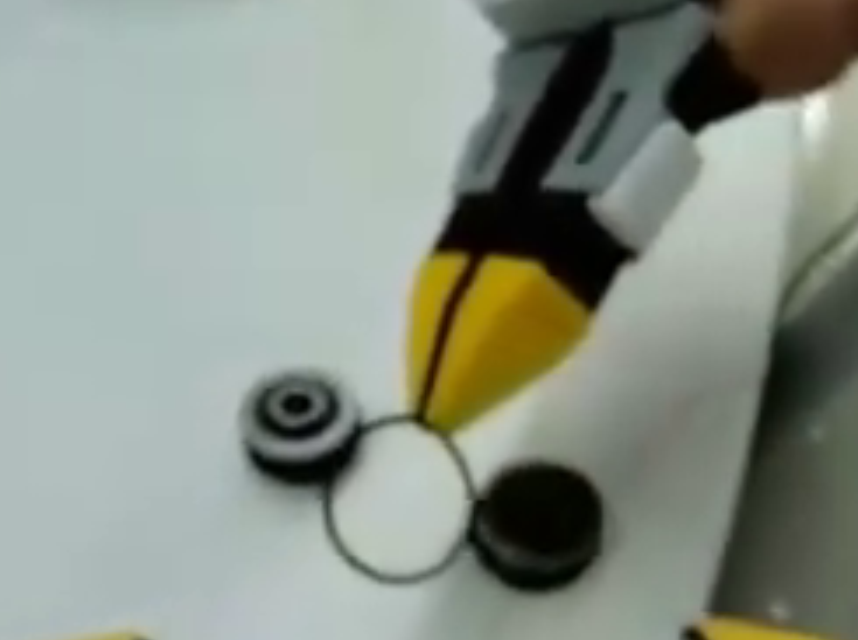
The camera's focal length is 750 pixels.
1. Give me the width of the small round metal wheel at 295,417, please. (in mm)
41mm
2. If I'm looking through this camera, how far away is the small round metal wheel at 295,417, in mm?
260mm
